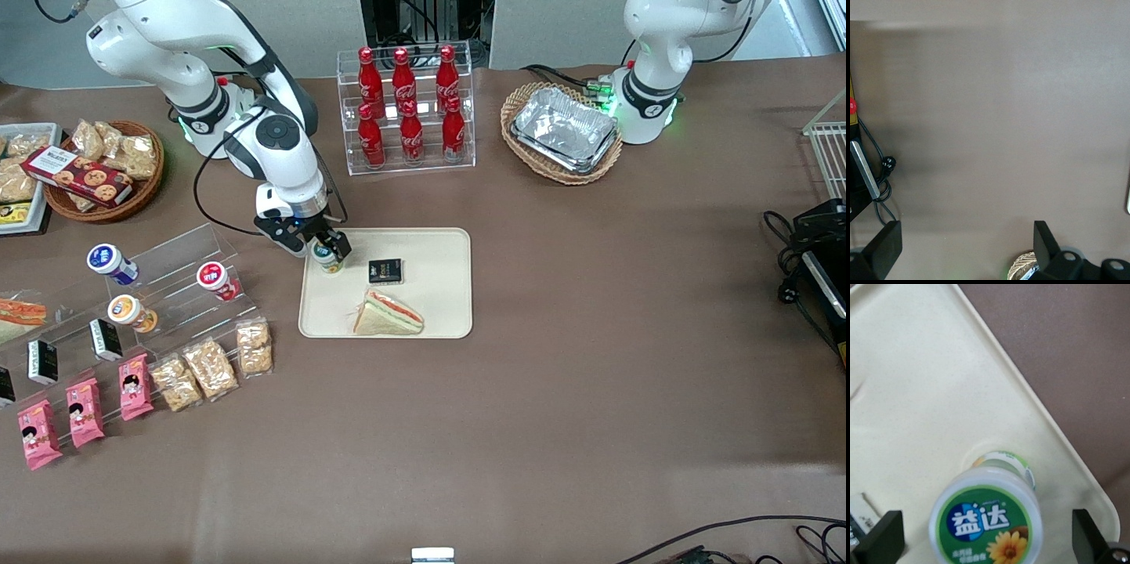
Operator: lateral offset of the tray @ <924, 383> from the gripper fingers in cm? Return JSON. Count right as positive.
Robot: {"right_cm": -5.4}
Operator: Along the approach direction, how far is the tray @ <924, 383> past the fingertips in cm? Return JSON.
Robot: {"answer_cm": 7.1}
